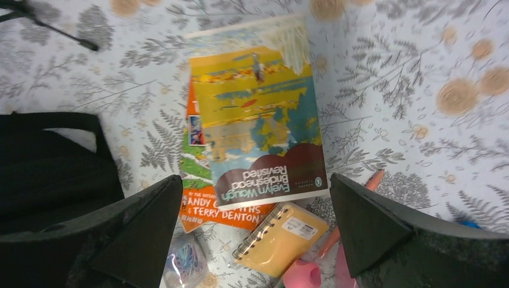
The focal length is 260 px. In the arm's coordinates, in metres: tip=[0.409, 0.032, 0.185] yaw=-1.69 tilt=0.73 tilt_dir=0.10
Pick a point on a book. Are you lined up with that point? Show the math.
Book: pixel (249, 62)
Spot straight below the gripper: (282, 142)
Offset right in the image ≈ -0.034 m
Offset up in the image ≈ 0.085 m
Image right, in the arm's axes = (cos(yaw), sin(yaw)) = (cos(-1.69), sin(-1.69)) = (-0.119, -0.993)
Image up, in the arm's axes = (-sin(yaw), cos(yaw)) = (0.993, -0.119)
Move = offset right × image right + offset up × image up = -0.034 × (-0.119, -0.993) + 0.085 × (0.993, -0.119) = (0.088, 0.024) m
Target = tip + move = (0.409, 0.032) + (0.088, 0.024) = (0.497, 0.056) m
Distance to move = √(0.088² + 0.024²) = 0.091 m
Lined up (within 0.02 m)? 0.091 ≥ 0.02, so no
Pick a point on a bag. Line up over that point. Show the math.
Bag: pixel (59, 178)
Spot straight below the gripper: (282, 142)
Offset right in the image ≈ -0.251 m
Offset up in the image ≈ -0.040 m
Image right, in the arm's axes = (cos(yaw), sin(yaw)) = (cos(-1.69), sin(-1.69)) = (-0.119, -0.993)
Image up, in the arm's axes = (-sin(yaw), cos(yaw)) = (0.993, -0.119)
Move = offset right × image right + offset up × image up = -0.251 × (-0.119, -0.993) + (-0.040) × (0.993, -0.119) = (-0.010, 0.254) m
Target = tip + move = (0.409, 0.032) + (-0.010, 0.254) = (0.399, 0.286) m
Distance to move = √((-0.010)² + 0.254²) = 0.254 m
Lined up to begin with (within 0.02 m)? 0.254 ≥ 0.02, so no
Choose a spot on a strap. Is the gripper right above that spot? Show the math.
Strap: pixel (16, 122)
Spot straight below the gripper: (282, 142)
Offset right in the image ≈ -0.350 m
Offset up in the image ≈ 0.022 m
Image right, in the arm's axes = (cos(yaw), sin(yaw)) = (cos(-1.69), sin(-1.69)) = (-0.119, -0.993)
Image up, in the arm's axes = (-sin(yaw), cos(yaw)) = (0.993, -0.119)
Move = offset right × image right + offset up × image up = -0.350 × (-0.119, -0.993) + 0.022 × (0.993, -0.119) = (0.063, 0.345) m
Target = tip + move = (0.409, 0.032) + (0.063, 0.345) = (0.472, 0.377) m
Distance to move = √(0.063² + 0.345²) = 0.351 m
Lined up (within 0.02 m)? 0.351 ≥ 0.02, so no
